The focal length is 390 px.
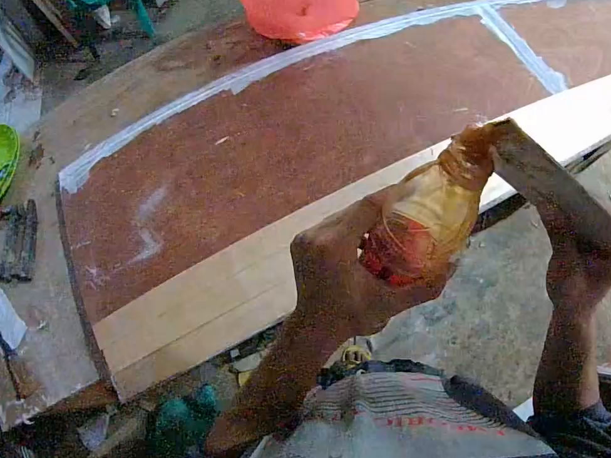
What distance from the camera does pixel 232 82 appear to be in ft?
2.493

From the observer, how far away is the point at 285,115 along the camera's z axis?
0.721 metres

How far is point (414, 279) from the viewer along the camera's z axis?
269 millimetres

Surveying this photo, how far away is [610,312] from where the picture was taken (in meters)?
1.272

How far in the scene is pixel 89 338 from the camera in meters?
0.625

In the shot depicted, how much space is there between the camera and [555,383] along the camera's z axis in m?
0.286

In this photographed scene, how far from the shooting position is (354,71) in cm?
75.1

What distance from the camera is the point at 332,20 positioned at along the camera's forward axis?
2.564 ft

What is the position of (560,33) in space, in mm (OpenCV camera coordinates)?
(656, -556, 778)

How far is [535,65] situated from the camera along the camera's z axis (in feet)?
2.431

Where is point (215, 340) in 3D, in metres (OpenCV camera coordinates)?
(-0.149, 0.176, 0.593)

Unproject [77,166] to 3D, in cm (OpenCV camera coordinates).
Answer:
(-49.8, -14.0, 72.1)

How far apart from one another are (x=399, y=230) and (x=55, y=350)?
72.4 cm

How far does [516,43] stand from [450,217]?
82.0cm
